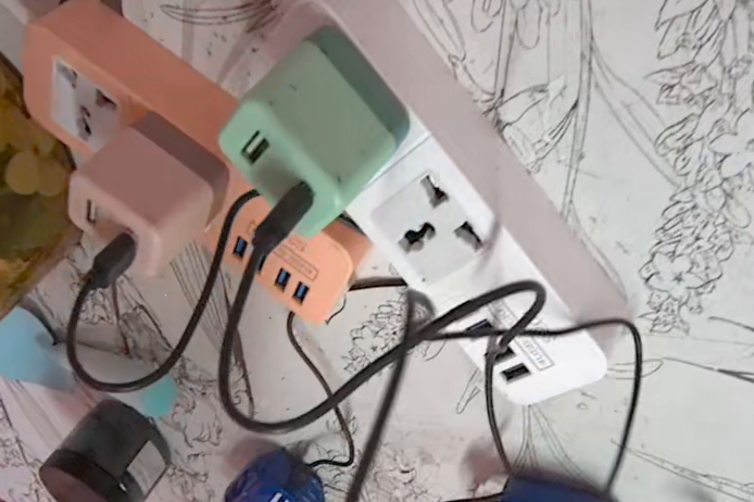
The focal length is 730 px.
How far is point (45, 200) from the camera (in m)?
0.37
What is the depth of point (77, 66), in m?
0.29
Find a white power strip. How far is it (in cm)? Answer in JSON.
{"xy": [455, 214], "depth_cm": 24.9}
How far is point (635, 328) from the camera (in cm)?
28.0
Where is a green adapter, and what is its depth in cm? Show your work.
Position in the image: (318, 124)
Edges: (255, 187), (378, 76)
Size in the image = √((378 - 255)² + (187 - 76)²) = 166 px
True size ≈ 5.1 cm
Depth = focal length × true size / size in the image = 730 × 5.1 / 166 = 22.4 cm
